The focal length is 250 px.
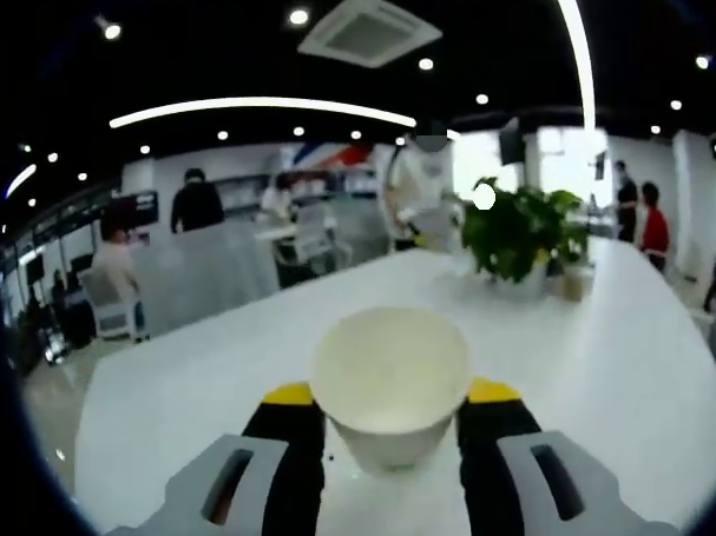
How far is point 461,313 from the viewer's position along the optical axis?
0.522 m

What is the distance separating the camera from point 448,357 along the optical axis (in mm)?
84

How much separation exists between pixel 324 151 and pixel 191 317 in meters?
5.211

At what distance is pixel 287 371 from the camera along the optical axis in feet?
1.311

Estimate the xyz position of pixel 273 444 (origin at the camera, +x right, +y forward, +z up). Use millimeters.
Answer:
(-28, 61, -54)

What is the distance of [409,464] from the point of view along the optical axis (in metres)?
0.088

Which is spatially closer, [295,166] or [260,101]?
[260,101]

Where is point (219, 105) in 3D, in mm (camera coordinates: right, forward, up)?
(-1766, 2281, 2001)

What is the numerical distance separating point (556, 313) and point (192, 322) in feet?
3.176

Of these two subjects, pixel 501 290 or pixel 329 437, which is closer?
pixel 329 437

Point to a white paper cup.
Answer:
(389, 383)

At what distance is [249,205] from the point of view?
171.26 inches

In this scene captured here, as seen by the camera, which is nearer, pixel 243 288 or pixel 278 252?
pixel 243 288

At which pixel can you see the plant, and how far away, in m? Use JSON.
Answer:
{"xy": [517, 232], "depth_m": 0.457}

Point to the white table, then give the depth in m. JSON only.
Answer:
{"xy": [593, 338], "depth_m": 0.310}

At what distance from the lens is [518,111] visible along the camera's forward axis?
10.486 feet

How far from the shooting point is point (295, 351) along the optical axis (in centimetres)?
46.2

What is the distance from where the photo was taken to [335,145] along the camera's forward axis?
16.955 feet

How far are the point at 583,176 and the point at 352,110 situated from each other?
443.6cm

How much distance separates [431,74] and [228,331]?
4120 millimetres
